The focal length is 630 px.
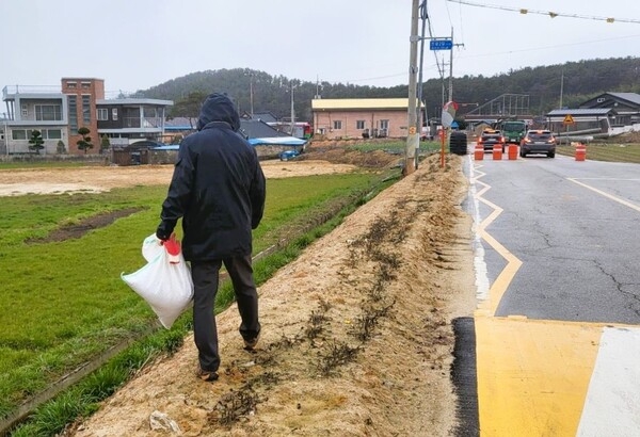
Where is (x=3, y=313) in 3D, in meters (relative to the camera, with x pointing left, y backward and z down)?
(3.95, -7.91, 1.19)

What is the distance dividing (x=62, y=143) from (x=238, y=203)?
72.2m

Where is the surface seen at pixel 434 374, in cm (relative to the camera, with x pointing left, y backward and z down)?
(-90, -495, 122)

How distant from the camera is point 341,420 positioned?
3.82 m

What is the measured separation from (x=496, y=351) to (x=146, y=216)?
14.9 m

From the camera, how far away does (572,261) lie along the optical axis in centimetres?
880

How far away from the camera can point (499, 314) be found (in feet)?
21.1

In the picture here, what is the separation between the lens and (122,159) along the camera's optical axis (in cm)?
5831

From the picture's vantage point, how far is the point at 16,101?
233ft

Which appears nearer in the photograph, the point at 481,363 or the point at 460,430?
the point at 460,430

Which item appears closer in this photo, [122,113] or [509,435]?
[509,435]

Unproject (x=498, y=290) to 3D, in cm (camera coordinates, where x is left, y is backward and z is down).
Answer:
(-208, -737, 84)

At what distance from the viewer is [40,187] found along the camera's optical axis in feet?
106

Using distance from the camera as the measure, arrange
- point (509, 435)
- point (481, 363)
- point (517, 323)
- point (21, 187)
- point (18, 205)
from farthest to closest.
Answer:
point (21, 187), point (18, 205), point (517, 323), point (481, 363), point (509, 435)

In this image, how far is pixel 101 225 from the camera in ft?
56.7

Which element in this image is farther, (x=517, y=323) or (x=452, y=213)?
(x=452, y=213)

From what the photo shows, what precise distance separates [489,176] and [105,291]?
643 inches

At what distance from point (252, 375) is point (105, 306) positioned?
4.42 m

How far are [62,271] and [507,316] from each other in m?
7.50

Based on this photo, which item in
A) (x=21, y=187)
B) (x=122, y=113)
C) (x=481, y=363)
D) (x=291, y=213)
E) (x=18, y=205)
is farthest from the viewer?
(x=122, y=113)

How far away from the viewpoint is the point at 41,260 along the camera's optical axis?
1163 cm

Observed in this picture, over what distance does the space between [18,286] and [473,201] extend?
10.4 meters

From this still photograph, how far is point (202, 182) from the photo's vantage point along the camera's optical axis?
424 cm
